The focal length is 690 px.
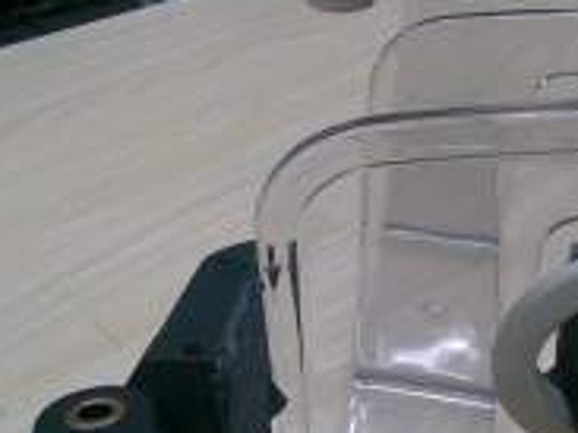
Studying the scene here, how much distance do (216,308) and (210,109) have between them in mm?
311

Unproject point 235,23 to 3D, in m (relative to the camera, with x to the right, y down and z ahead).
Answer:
(-0.035, -0.131, 0.481)

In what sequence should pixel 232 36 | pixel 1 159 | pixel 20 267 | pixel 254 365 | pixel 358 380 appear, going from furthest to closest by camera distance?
pixel 232 36 > pixel 1 159 > pixel 20 267 > pixel 358 380 > pixel 254 365

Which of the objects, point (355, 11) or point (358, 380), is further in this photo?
point (355, 11)

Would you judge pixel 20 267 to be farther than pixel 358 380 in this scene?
Yes

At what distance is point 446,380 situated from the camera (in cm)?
21.7

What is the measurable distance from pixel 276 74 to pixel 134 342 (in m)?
0.216

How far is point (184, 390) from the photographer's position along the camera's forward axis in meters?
0.072

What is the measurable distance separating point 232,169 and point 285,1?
222 millimetres

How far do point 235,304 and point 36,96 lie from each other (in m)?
0.357

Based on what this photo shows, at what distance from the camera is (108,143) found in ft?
1.185

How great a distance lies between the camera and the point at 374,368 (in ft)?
0.734

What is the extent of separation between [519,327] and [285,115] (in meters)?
0.297

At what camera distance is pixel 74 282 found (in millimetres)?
277

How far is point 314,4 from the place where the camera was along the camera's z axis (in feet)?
1.643

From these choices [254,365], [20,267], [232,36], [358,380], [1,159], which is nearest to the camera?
[254,365]

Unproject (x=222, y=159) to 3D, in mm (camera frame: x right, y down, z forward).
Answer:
(-31, -28, 343)

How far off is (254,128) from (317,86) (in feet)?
0.184

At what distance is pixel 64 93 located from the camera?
16.08 inches

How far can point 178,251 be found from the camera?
28.8cm

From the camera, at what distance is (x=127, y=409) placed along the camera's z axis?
6.8cm

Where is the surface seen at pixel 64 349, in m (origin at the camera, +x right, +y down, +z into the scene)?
(-0.078, 0.047, 0.248)

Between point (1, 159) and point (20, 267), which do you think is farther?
point (1, 159)
